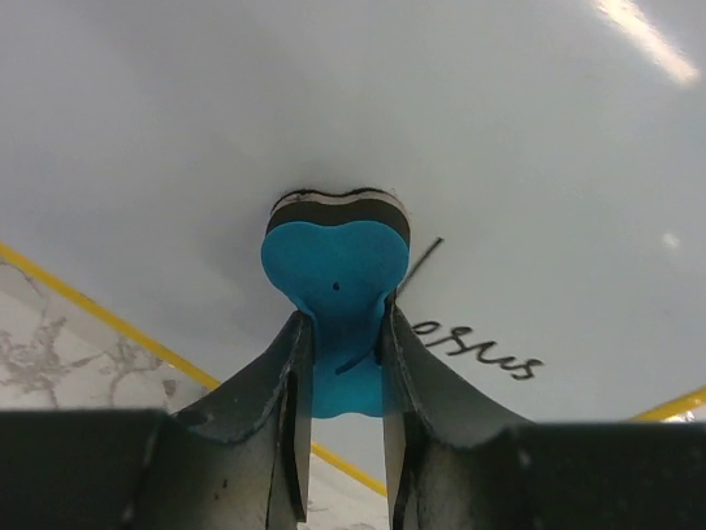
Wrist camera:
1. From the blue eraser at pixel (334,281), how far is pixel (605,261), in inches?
2.9
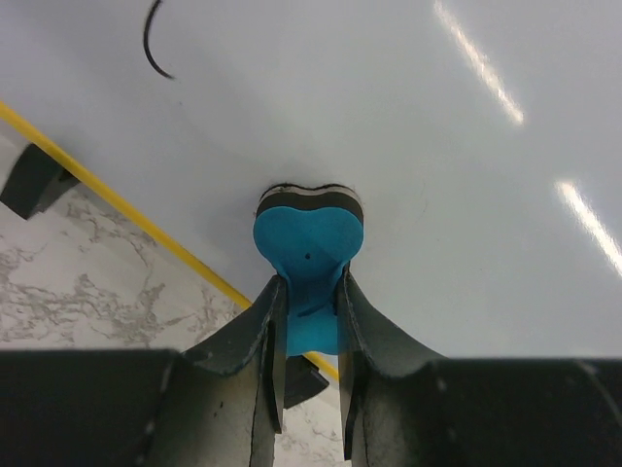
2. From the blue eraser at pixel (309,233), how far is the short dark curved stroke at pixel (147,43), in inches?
3.3
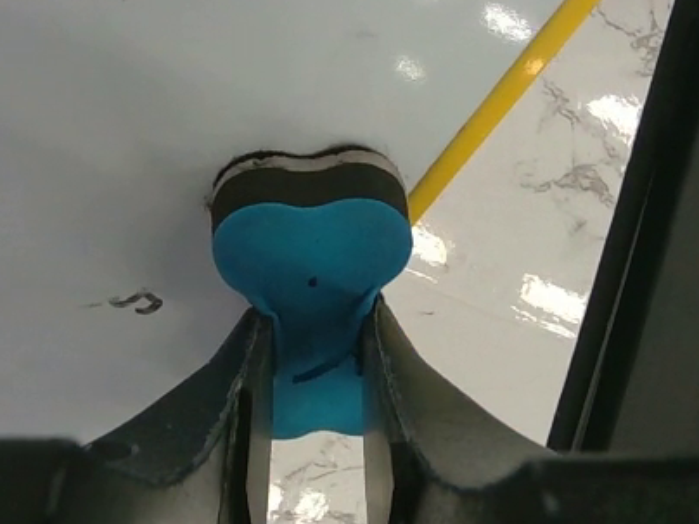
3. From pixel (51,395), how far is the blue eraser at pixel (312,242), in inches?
3.5
